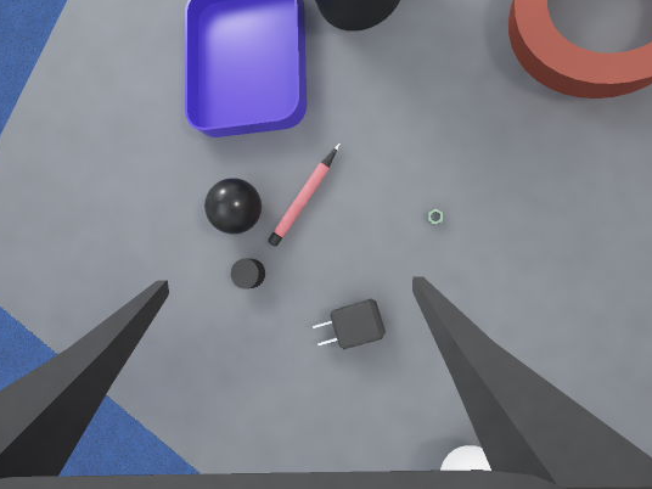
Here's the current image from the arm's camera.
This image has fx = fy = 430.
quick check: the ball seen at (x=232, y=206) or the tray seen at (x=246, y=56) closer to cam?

the ball

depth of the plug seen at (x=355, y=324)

11.8 inches

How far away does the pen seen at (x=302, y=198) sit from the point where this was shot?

12.7 inches

